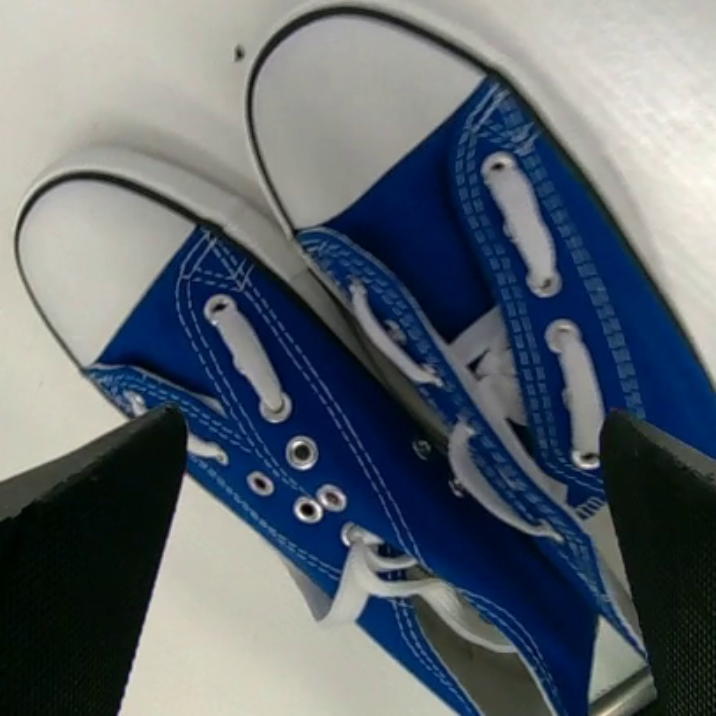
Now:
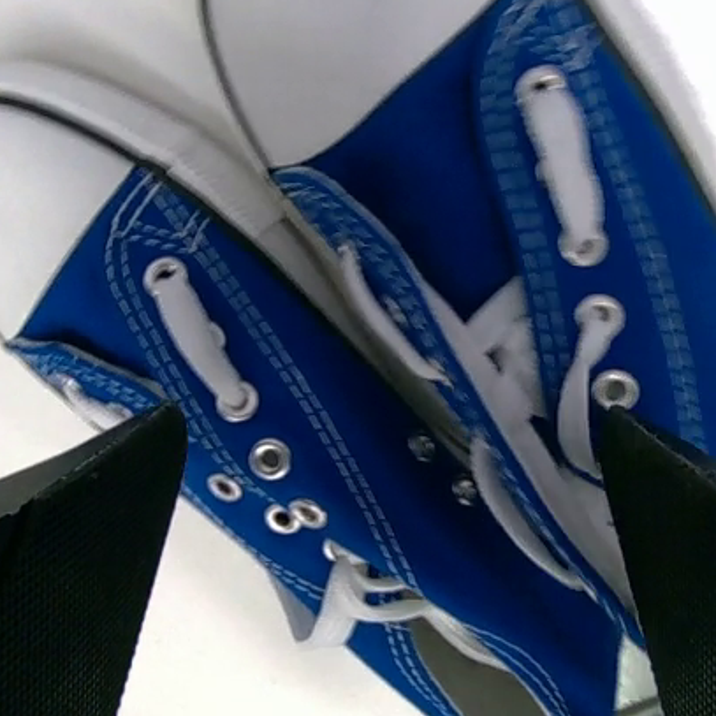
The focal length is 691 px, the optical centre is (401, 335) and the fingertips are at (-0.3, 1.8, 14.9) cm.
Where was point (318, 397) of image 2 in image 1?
[339, 403]
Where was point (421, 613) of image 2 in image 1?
[421, 590]
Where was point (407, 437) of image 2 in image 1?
[410, 440]
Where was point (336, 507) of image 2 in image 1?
[355, 491]
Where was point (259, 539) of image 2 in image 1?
[288, 528]
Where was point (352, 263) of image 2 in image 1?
[360, 297]
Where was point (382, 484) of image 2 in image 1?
[391, 473]
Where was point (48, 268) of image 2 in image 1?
[127, 304]
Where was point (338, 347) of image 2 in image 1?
[351, 364]
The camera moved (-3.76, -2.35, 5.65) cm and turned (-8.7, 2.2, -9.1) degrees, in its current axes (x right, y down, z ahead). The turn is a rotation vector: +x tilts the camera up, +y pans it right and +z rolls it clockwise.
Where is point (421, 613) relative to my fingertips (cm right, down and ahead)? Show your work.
In image 1: (421, 590)
Lens distortion: small
Without the rotation = (421, 590) rotated by (8.7, -2.2, 9.1) degrees = (363, 475)
Disparity in y = 475 - 613 = -138 px
Pixels from centre = 475 - 335 = 140 px
Depth = (focal length * move down - pixels from centre * move ahead) / disparity = (691 * (-2.35) - 140 * 5.65) / (-138) = (-1623.85 - 791) / (-138) = -2414.85 / (-138) = 17.5 cm
Right of the camera = (x - centre x) * depth / focal length = (421 - 401) * 17.5 / 691 = 0.5 cm
Down from the camera = (y - centre y) * depth / focal length = (613 - 335) * 17.5 / 691 = 7.0 cm
From the fingertips = (right, down, depth) - fingertips = (0.5, 7.0, 17.5) - (-0.3, 1.8, 14.9) = (0.8, 5.2, 2.6) cm
Would the fingertips close on that exact spot? no
